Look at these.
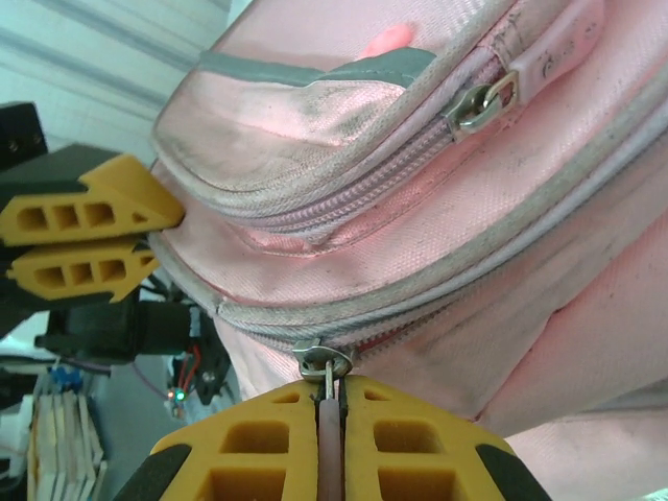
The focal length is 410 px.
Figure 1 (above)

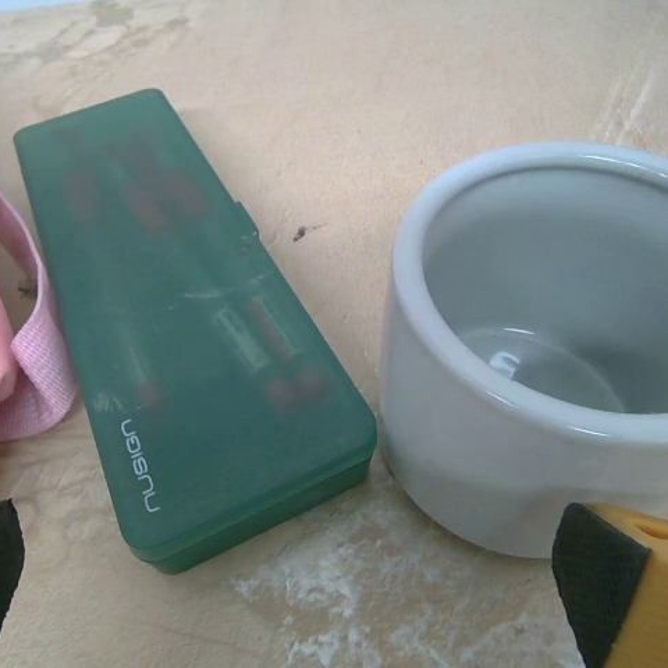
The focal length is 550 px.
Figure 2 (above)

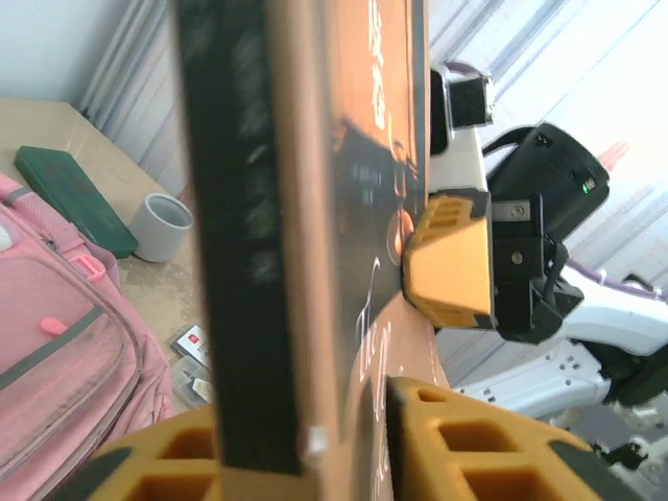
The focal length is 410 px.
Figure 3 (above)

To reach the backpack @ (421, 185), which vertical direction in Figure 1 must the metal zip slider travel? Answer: down
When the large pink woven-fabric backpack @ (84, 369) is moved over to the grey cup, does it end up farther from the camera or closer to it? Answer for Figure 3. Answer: farther
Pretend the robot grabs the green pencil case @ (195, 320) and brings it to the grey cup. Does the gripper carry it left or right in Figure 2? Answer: right
